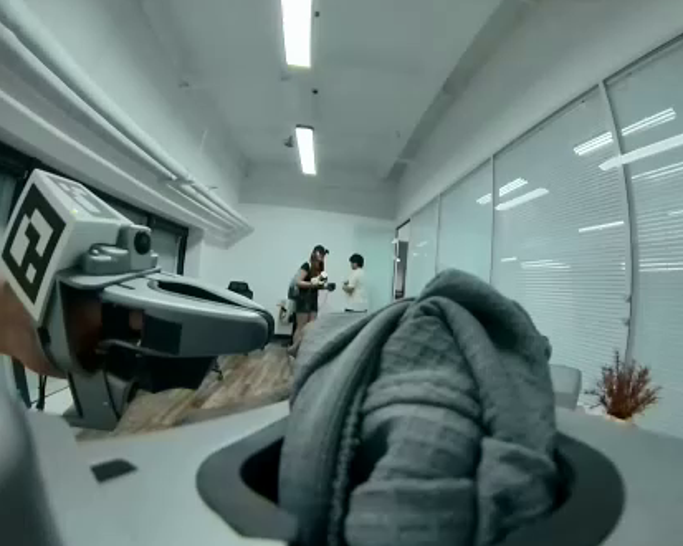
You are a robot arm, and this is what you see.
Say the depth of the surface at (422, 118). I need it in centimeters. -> 289.0
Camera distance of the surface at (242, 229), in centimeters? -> 462.7
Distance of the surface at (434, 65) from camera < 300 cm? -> yes
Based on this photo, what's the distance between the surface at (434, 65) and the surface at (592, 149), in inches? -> 71.3
